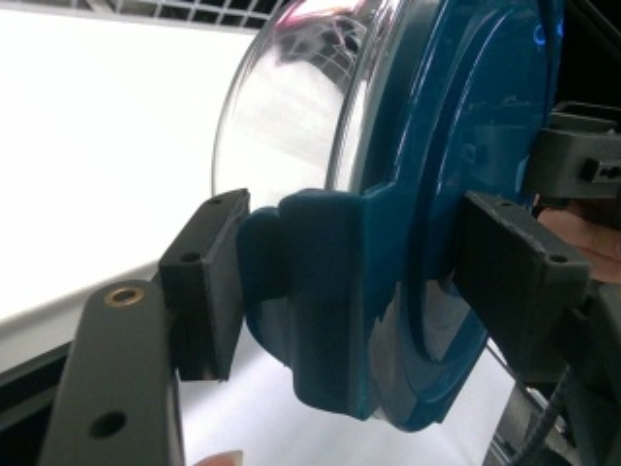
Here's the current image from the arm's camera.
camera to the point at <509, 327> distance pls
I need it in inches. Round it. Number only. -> 3
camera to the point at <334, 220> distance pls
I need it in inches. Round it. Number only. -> 3
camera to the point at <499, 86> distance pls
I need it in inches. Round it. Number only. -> 5
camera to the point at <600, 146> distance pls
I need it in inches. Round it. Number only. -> 5
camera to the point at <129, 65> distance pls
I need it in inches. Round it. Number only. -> 21
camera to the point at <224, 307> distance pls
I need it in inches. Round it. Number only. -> 3
